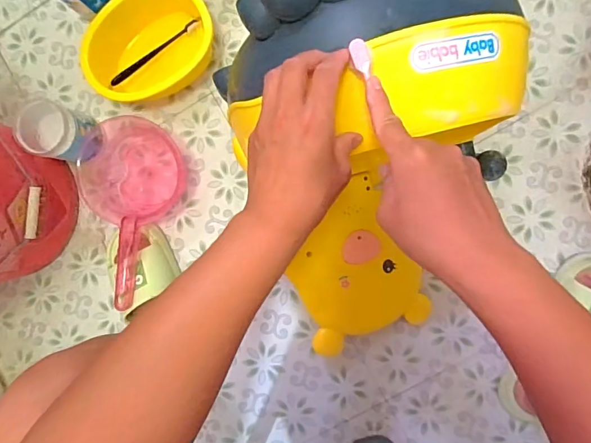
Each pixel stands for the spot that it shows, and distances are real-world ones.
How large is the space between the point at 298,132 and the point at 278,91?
40 millimetres

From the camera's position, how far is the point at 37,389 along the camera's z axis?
30.1 cm

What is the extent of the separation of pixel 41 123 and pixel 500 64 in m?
0.65

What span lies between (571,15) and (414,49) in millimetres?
535

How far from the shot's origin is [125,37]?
0.70 m

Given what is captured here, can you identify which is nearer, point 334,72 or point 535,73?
point 334,72

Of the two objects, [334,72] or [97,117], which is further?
[97,117]

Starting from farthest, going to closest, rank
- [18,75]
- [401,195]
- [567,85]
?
[18,75] → [567,85] → [401,195]

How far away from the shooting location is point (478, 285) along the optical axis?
249 millimetres

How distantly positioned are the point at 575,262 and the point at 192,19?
755mm

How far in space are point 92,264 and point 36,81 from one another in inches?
13.58

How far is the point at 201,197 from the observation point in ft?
2.44

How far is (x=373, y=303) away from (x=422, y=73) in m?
0.40

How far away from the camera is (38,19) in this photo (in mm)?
757

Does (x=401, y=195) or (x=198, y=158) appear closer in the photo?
(x=401, y=195)

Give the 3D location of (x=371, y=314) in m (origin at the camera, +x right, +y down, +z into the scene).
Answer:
(0.118, 0.144, 0.660)

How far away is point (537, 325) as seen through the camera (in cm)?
23.4

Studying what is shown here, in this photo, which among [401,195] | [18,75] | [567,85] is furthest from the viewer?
[18,75]

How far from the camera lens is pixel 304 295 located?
631 mm

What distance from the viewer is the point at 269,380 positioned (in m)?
0.73

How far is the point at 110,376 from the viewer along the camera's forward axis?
242mm

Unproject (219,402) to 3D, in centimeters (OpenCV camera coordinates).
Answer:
(-13.4, 31.6, 74.0)

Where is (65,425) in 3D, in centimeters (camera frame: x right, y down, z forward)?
(-12.4, 11.0, 22.6)
